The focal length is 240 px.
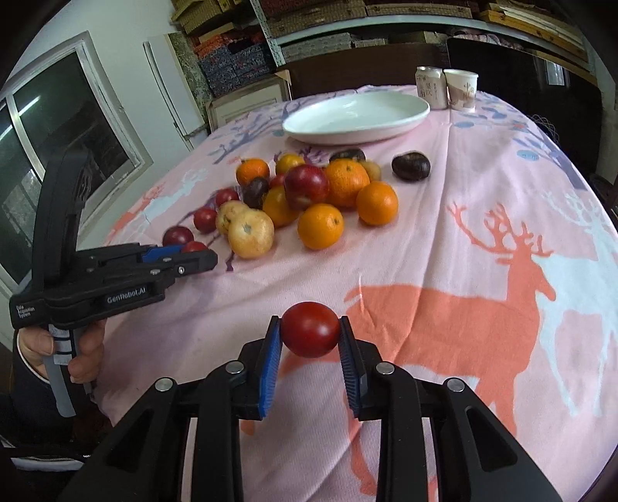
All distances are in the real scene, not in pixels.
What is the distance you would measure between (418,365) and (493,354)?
4.8 centimetres

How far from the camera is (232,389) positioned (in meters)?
0.066

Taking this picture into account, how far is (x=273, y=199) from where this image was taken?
0.696ft

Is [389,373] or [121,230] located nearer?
[389,373]

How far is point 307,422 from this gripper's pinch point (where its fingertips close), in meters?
0.054

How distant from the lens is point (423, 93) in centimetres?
34.1

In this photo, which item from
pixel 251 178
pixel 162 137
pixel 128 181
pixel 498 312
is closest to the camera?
pixel 498 312

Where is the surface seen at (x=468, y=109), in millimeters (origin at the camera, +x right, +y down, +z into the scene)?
(308, -300, 314)

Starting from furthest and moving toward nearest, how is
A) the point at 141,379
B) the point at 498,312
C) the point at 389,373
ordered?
the point at 141,379
the point at 498,312
the point at 389,373

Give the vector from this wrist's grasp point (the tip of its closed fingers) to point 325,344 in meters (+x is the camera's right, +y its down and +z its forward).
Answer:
(0.006, -0.001, -0.028)

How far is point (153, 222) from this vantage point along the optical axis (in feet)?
1.129

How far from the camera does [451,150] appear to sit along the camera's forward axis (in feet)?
0.793

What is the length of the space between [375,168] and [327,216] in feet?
0.313

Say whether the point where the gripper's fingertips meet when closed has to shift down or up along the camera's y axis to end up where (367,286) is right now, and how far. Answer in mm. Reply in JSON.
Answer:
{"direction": "up", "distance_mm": 21}

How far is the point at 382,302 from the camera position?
149mm

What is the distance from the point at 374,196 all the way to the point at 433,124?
0.259m

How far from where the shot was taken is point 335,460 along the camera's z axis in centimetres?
9.0

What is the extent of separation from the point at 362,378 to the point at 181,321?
169 millimetres

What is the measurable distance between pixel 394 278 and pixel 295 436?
0.390 feet

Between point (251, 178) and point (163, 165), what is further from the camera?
point (163, 165)

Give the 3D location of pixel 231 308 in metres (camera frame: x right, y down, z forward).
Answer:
(-0.061, 0.035, 0.176)

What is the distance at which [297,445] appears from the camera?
100 mm

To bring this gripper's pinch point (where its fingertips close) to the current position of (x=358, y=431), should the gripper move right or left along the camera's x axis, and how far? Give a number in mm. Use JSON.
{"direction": "right", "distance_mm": 24}

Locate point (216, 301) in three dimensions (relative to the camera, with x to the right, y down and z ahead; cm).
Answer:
(-8.0, 3.2, 19.0)

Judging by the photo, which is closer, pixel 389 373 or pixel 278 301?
pixel 389 373

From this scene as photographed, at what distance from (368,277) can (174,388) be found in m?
0.137

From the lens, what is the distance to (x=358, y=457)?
89 mm
